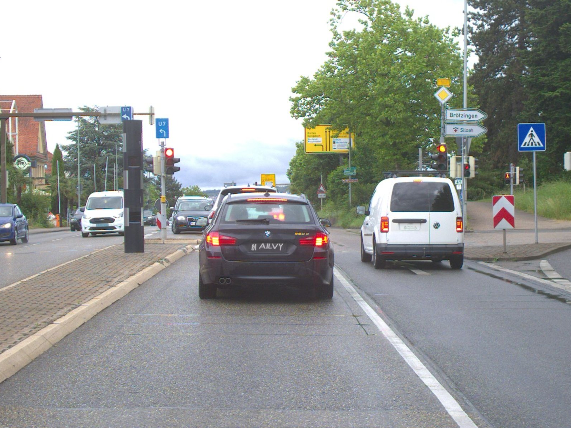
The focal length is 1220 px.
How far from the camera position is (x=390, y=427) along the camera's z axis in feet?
25.8

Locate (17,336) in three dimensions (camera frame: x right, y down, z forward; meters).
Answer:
(-2.49, 1.13, 11.38)

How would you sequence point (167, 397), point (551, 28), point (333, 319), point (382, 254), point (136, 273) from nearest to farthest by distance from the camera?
1. point (167, 397)
2. point (333, 319)
3. point (136, 273)
4. point (382, 254)
5. point (551, 28)

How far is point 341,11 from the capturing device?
71396 millimetres

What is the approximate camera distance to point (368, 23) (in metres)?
69.7

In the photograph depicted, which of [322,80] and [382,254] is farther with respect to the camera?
[322,80]

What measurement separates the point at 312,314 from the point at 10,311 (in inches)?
141

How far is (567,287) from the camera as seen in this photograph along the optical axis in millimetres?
19357

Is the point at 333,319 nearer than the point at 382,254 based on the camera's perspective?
Yes

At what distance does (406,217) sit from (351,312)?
832cm

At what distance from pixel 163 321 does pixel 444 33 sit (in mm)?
55536

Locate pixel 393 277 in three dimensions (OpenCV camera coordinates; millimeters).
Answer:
(1894, 1106, 21433)

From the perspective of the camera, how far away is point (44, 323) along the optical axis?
12532mm

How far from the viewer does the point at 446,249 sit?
915 inches

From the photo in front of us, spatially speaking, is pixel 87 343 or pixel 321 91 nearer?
pixel 87 343

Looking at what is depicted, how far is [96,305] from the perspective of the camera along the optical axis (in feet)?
47.7

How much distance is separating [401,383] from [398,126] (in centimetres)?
6325

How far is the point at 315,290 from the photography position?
16.7m

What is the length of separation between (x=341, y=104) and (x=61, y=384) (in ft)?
209

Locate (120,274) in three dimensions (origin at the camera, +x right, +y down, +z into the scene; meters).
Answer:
(-2.70, 0.98, 20.02)

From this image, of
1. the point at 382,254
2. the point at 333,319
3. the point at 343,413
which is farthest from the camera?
the point at 382,254

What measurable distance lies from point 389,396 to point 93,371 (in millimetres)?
2507

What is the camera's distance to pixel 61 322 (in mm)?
12612
